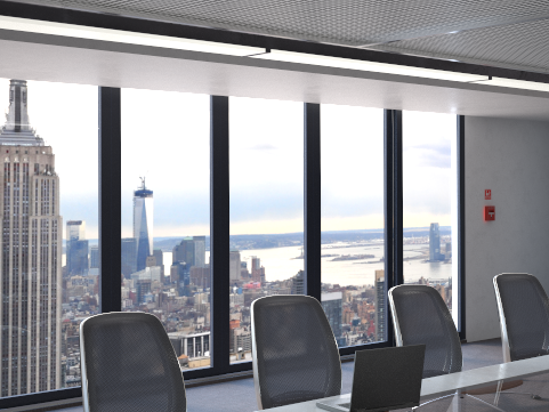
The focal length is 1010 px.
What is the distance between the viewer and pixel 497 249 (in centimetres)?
1173

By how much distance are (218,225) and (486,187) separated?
12.7 ft

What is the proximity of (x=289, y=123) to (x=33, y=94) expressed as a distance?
2685mm

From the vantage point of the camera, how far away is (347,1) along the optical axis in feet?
11.0

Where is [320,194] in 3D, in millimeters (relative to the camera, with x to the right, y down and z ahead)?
(450, -113, 9958)

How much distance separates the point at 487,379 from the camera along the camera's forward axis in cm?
501

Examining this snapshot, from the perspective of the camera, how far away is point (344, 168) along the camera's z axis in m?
10.2

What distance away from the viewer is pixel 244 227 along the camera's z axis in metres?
9.35

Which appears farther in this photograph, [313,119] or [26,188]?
[313,119]

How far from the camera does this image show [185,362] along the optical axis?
8917mm

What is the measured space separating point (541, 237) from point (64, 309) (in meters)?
6.49

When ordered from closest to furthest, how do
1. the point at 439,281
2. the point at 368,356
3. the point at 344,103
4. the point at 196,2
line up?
the point at 196,2, the point at 368,356, the point at 344,103, the point at 439,281

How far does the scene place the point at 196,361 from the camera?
900 centimetres

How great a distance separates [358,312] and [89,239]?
325 cm

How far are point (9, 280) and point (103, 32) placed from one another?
137 inches

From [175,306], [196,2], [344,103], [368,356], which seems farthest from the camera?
[344,103]

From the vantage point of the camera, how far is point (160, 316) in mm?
8738

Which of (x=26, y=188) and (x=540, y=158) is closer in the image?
(x=26, y=188)

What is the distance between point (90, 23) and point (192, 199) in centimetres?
422

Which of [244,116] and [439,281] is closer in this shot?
[244,116]

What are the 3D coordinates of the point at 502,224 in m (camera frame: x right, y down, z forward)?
(2.67, 0.21, 11.80)

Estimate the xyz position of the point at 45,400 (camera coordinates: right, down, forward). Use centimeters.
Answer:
(-180, 152, 801)

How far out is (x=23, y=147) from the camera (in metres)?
7.88
